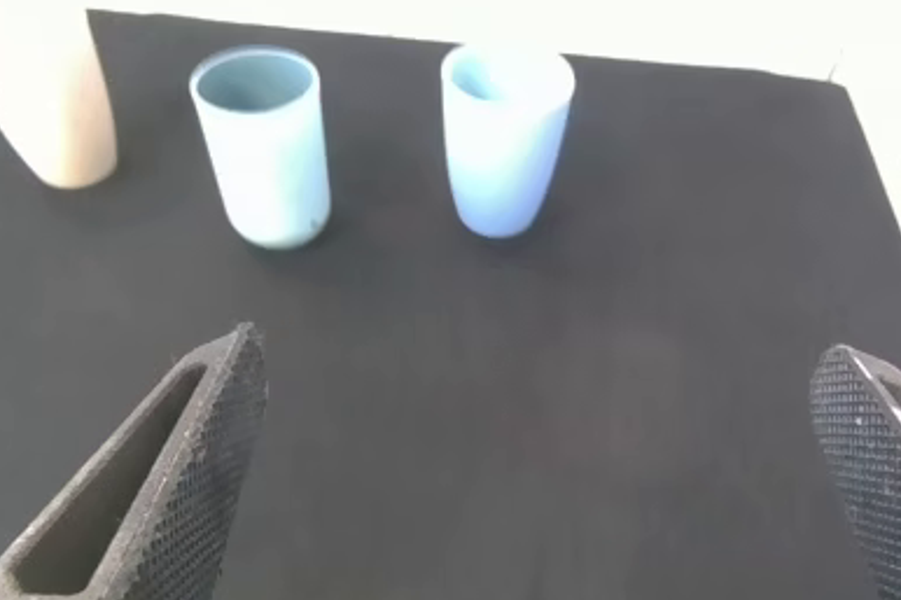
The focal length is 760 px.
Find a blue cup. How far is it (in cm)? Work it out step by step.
Pixel: (505, 138)
Edges: (508, 43), (508, 236)
Size in the image = 236 - 43 = 193 px
Real size ≈ 11.8 cm
Depth = focal length · real size / size in the image = 760 · 11.8 / 193 = 46.5 cm
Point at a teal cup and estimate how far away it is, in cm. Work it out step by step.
Pixel: (262, 145)
Edges: (251, 48), (271, 248)
Size in the image = √((271 - 251)² + (248 - 48)²) = 201 px
Real size ≈ 11.7 cm
Depth = focal length · real size / size in the image = 760 · 11.7 / 201 = 44.2 cm
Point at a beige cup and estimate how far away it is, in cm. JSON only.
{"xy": [36, 87], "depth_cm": 44.9}
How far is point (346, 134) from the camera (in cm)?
57.3
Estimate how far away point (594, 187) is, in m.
0.552
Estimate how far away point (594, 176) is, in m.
0.560
